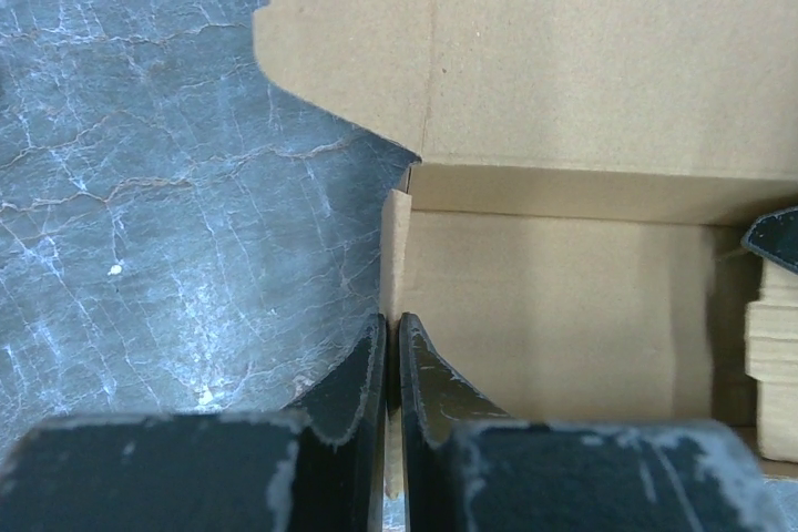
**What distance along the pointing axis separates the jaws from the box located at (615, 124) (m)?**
0.046 meters

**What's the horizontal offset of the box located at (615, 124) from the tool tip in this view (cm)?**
right: 6.8 centimeters

